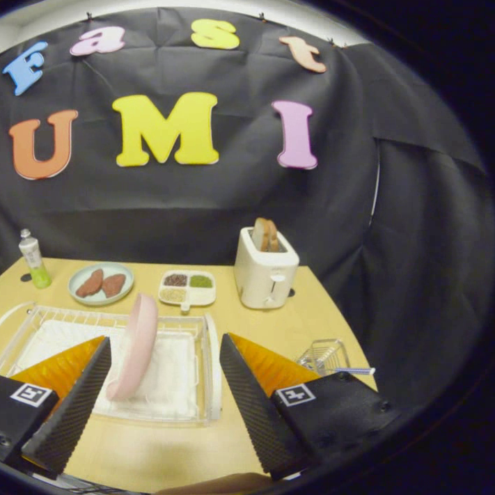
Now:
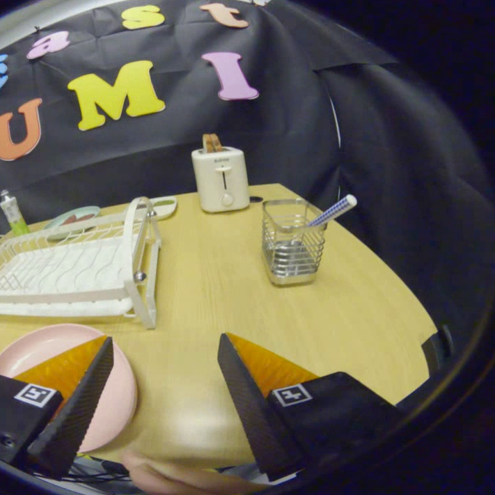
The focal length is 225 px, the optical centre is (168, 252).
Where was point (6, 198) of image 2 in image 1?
[28, 241]
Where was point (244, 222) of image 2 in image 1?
[279, 325]
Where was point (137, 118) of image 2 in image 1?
[185, 166]
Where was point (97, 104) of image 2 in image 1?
[142, 137]
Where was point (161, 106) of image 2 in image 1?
[214, 158]
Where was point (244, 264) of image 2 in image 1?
hidden
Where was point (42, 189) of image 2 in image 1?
[62, 221]
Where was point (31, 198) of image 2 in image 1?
[49, 230]
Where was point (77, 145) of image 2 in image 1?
[110, 181]
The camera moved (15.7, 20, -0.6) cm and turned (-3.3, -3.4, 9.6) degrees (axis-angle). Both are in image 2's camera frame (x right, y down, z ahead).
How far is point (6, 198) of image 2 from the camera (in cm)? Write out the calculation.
Same point in image 1: (28, 241)
Lens distortion: too large to triangulate
Depth ≈ 57.4 cm
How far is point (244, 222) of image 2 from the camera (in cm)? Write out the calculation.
Same point in image 1: (279, 325)
Lens distortion: too large to triangulate
Depth ≈ 46.3 cm
